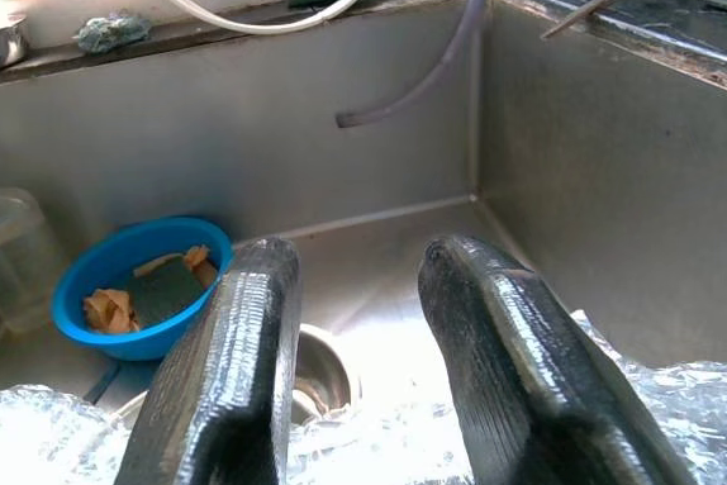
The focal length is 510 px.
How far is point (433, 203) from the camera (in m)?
0.547
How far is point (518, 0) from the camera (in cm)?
39.0
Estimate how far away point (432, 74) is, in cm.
47.3
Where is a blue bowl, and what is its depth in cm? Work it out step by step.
Location: (107, 266)
Endpoints: (88, 344), (197, 219)
Span in the image = √((197 − 88)² + (344 − 219)²) = 166 px
True span ≈ 15.4 cm
Depth = focal length × true span / span in the image = 510 × 15.4 / 166 = 47.3 cm
